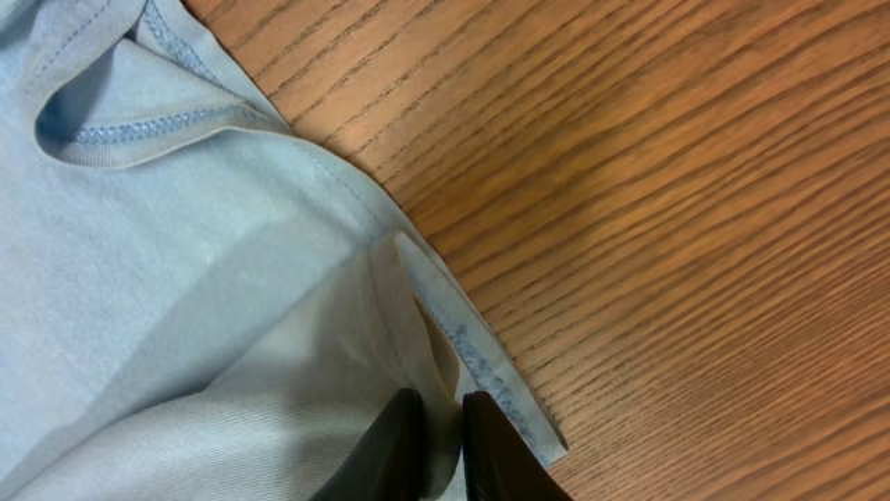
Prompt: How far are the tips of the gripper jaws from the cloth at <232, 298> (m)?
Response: 0.110

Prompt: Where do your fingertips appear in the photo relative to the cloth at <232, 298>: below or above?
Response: below

